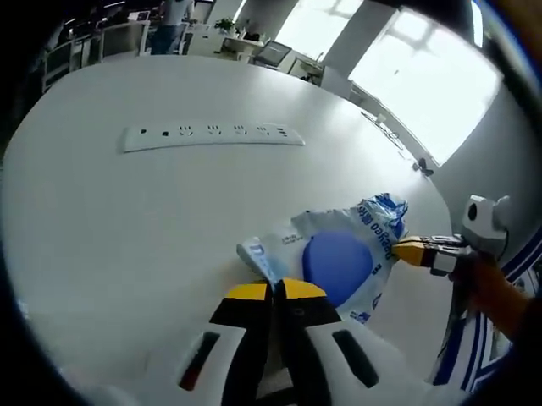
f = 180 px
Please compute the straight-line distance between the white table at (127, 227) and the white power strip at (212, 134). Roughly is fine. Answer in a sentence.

Going straight from the white table at (127, 227) to the white power strip at (212, 134) covers 16 cm.

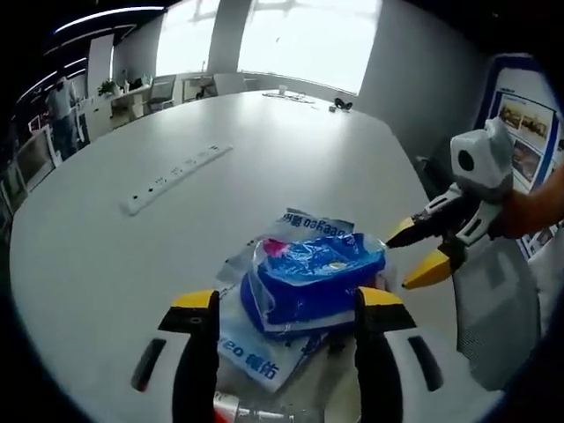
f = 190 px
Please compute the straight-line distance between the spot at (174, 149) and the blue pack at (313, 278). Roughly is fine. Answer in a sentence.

Going straight from the spot at (174, 149) to the blue pack at (313, 278) covers 44 cm.

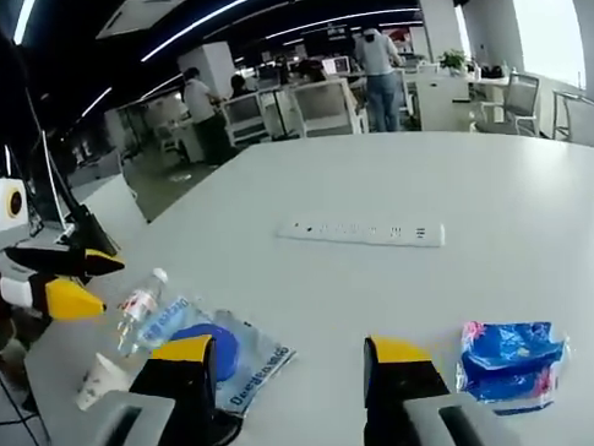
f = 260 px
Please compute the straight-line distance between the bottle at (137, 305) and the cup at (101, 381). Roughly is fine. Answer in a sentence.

Going straight from the bottle at (137, 305) to the cup at (101, 381) covers 14 cm.

